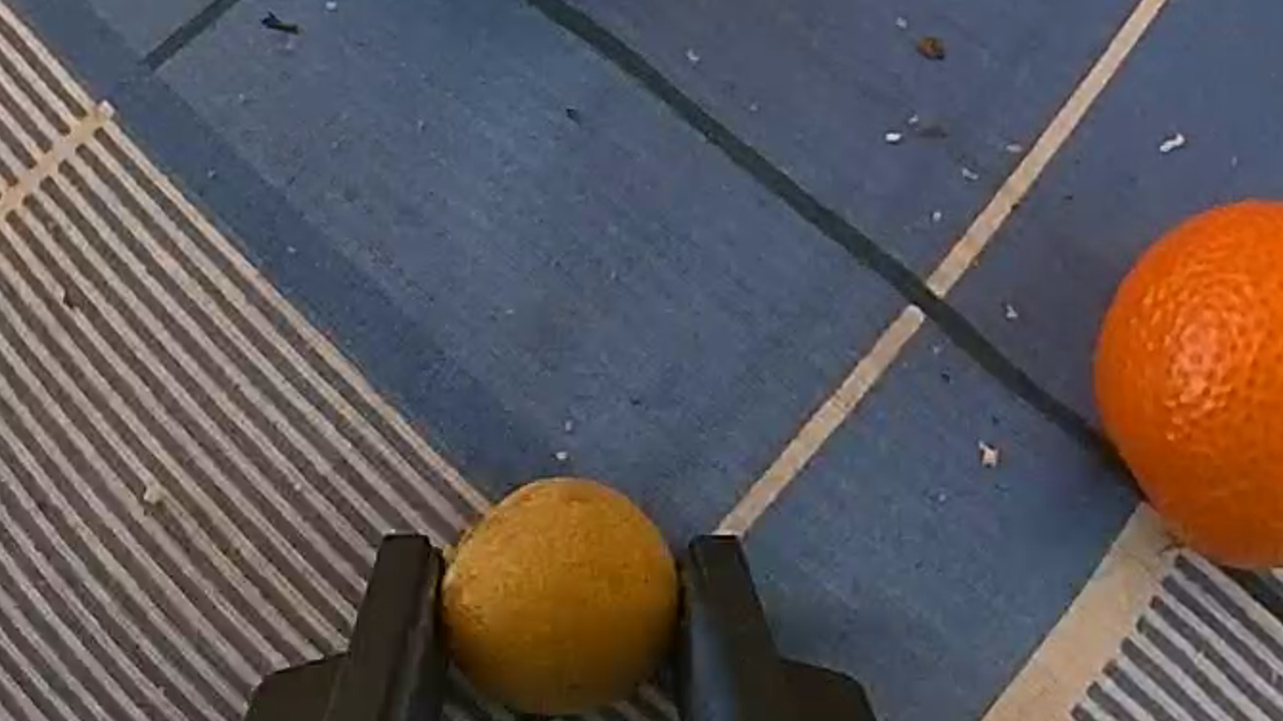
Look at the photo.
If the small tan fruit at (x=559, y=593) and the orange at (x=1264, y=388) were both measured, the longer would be the orange.
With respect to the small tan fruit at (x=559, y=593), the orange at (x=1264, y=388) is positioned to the right in the frame.
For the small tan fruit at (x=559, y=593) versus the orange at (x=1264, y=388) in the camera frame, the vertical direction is down.
